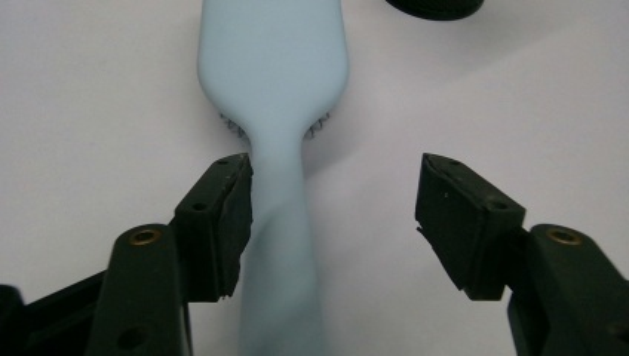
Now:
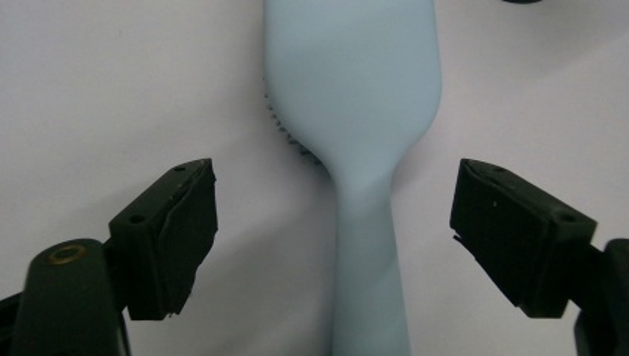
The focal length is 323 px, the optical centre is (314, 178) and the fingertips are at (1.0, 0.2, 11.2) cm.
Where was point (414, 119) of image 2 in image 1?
[321, 91]
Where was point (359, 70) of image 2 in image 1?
[272, 54]
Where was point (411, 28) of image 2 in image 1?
[318, 24]
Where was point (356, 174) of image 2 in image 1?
[267, 136]
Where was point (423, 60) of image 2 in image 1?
[330, 46]
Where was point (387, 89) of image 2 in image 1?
[296, 68]
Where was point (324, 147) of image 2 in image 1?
[242, 114]
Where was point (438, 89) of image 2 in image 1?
[345, 69]
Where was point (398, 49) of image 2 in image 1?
[306, 38]
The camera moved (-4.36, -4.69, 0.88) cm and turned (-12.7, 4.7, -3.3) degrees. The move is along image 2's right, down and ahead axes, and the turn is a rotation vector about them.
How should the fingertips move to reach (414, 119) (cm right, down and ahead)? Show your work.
In image 1: (321, 91)
Lens distortion: small
Without the rotation = (321, 91) rotated by (12.7, -4.7, 3.3) degrees = (301, 8)
Disparity in x = 301 − 414 = -113 px
Pixels from centre = 301 − 314 = -13 px
Depth = (focal length × move right − pixels from centre × move ahead) / disparity = (323 × (-4.36) − (-13) × 0.88) / (-113) = (-1408.28 − (-11.44)) / (-113) = -1396.84 / (-113) = 12.4 cm
Right of the camera = (x − centre x) × depth / focal length = (414 − 314) × 12.4 / 323 = 3.8 cm
Down from the camera = (y − centre y) × depth / focal length = (119 − 178) × 12.4 / 323 = -2.3 cm
From the fingertips = (right, down, depth) − fingertips = (3.8, -2.3, 12.4) − (1.0, 0.2, 11.2) = (2.8, -2.5, 1.2) cm
Between the fingers? no
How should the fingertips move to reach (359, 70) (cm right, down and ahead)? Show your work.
In image 1: (272, 54)
Lens distortion: small
Without the rotation = (272, 54) rotated by (12.7, -4.7, 3.3) degrees = (248, -44)
Disparity in y = -44 − 70 = -114 px
Pixels from centre = -44 − 178 = -222 px
Depth = (focal length × move down − pixels from centre × move ahead) / disparity = (323 × (-4.69) − (-222) × 0.88) / (-114) = (-1514.87 − (-195.36)) / (-114) = -1319.51 / (-114) = 11.6 cm
Right of the camera = (x − centre x) × depth / focal length = (359 − 314) × 11.6 / 323 = 1.6 cm
Down from the camera = (y − centre y) × depth / focal length = (70 − 178) × 11.6 / 323 = -3.9 cm
From the fingertips = (right, down, depth) − fingertips = (1.6, -3.9, 11.6) − (1.0, 0.2, 11.2) = (0.6, -4.1, 0.4) cm
Between the fingers? no
